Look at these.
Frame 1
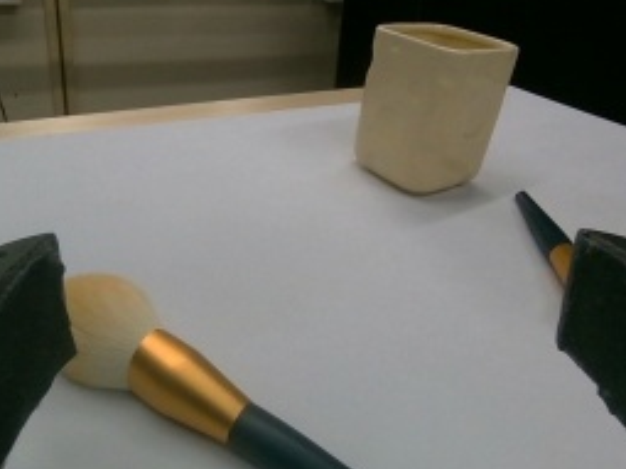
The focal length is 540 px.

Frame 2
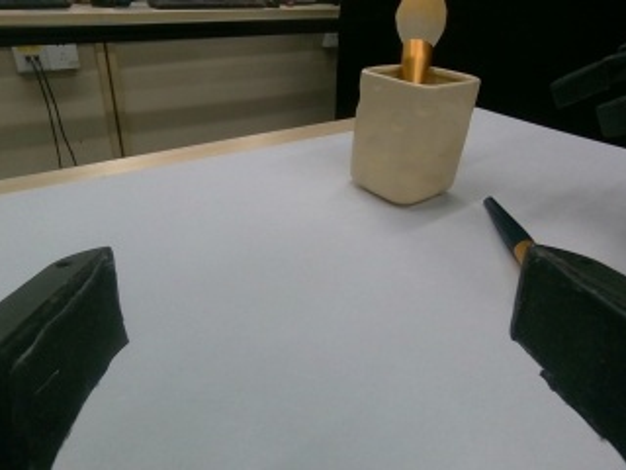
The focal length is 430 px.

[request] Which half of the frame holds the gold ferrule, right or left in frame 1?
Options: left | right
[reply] left
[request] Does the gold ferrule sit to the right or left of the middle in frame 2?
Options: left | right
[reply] right
